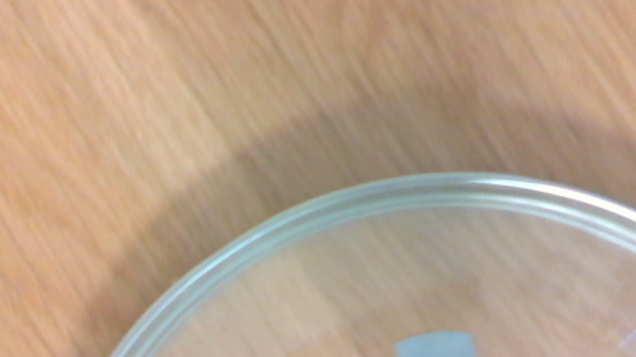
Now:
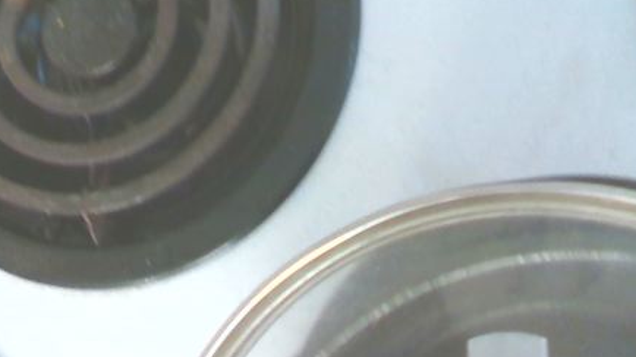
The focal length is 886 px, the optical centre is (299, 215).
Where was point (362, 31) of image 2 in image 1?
out of view
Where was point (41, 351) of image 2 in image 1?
out of view
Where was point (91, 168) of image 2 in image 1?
out of view
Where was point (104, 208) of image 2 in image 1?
out of view
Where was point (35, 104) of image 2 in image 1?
out of view
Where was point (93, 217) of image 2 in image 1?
out of view
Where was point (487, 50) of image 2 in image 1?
out of view
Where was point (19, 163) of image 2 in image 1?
out of view
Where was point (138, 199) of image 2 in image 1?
out of view
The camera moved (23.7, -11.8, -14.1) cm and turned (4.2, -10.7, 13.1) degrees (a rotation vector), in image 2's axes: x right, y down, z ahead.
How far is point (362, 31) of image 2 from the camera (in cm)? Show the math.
In image 1: out of view, so can't triangulate
Depth by eye ~ 29.8 cm
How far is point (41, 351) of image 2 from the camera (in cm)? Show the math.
In image 1: out of view, so can't triangulate
Depth by eye ~ 31.1 cm
